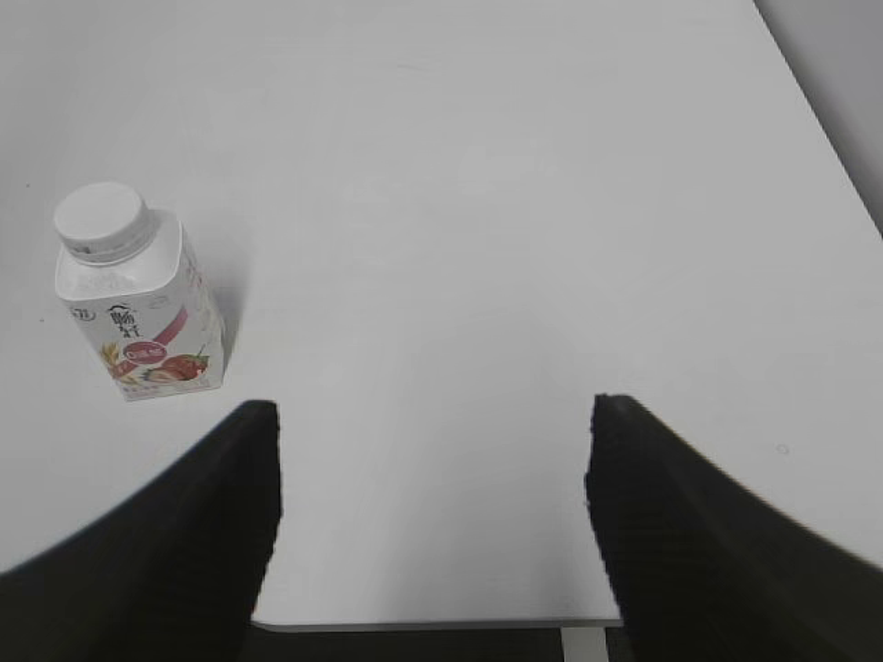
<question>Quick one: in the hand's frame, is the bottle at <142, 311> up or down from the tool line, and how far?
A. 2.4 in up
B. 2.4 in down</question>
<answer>B. 2.4 in down</answer>
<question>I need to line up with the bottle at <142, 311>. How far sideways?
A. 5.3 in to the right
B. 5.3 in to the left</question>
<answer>B. 5.3 in to the left</answer>
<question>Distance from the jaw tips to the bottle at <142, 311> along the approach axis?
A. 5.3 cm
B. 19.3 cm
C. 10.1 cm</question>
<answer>B. 19.3 cm</answer>
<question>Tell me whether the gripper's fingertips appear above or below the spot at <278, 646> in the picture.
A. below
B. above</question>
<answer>B. above</answer>
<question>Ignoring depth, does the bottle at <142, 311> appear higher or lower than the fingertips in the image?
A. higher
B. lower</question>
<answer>A. higher</answer>
